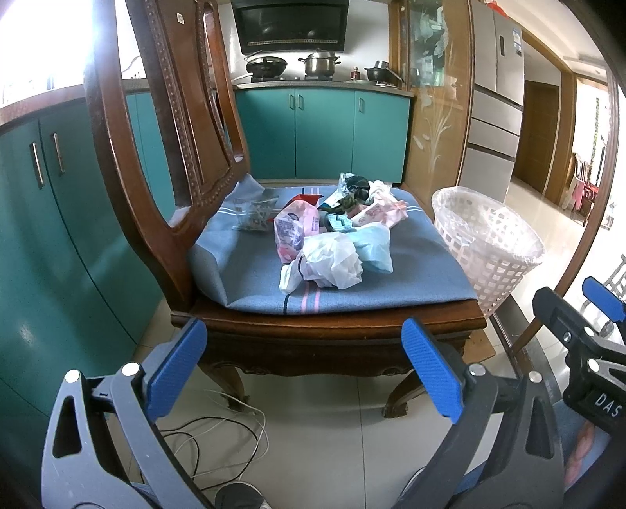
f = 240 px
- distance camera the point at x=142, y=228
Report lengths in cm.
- about 19.8 centimeters
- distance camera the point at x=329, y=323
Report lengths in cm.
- about 26.2 centimeters
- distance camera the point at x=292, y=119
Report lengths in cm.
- about 151.1 centimeters
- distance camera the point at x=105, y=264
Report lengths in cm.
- about 47.7 centimeters
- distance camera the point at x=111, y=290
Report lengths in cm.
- about 49.5 centimeters
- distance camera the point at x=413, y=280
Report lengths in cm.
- about 30.5 centimeters
